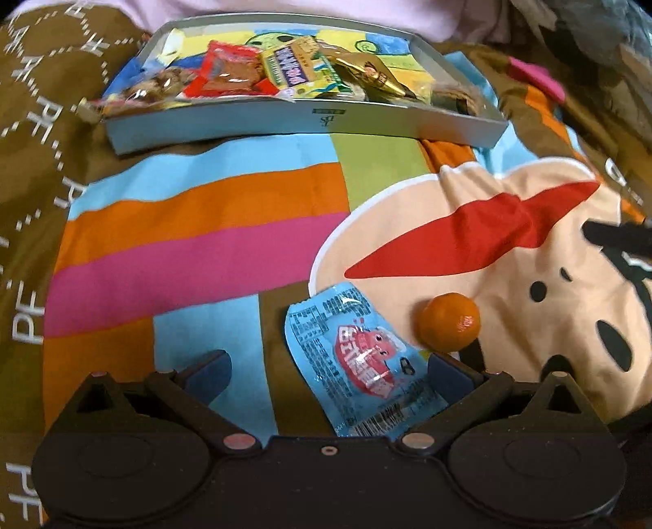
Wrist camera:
How far is the small orange ball-shaped snack seen at (448, 322) from where the picture was taken, in centimetres?
Answer:
16.3
How far is the surface at (572, 302) from where the picture was taken, in centimetres?
Answer:
16.2
How far is the light blue snack packet seen at (363, 370) from where the picture was taken, in centimetres?
Answer:
15.0
How far is the surface at (421, 136) from where the picture was taken, in centimetres?
Answer:
23.5
